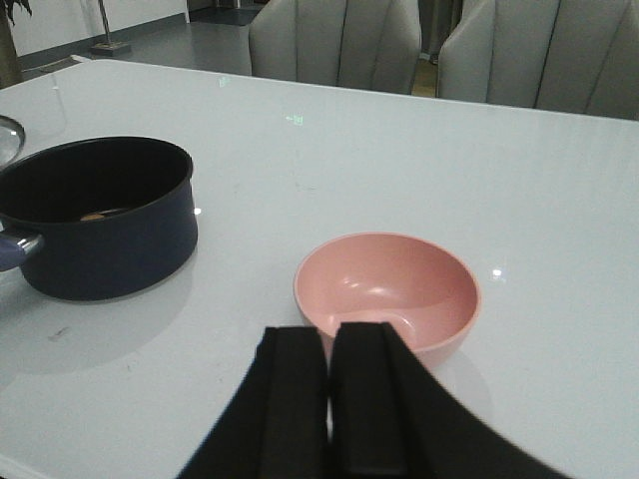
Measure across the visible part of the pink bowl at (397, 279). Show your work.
Real size ~ 13.0 cm
Edge pixels: (295, 282), (478, 310)
Apparent size = sqrt((478 - 295)**2 + (310 - 282)**2) = 185 px
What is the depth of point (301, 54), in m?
1.354
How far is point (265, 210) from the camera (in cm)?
55.5
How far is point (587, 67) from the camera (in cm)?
109.1
